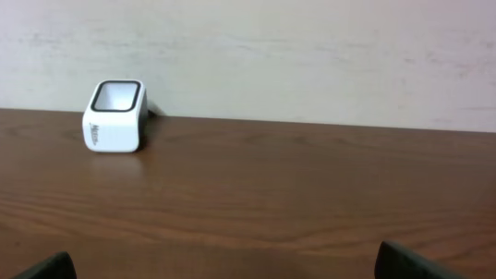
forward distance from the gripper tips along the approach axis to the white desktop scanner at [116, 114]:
15.1 inches
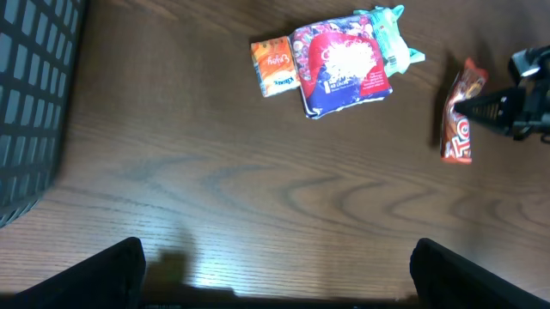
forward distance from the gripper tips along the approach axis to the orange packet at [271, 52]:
13.3 inches
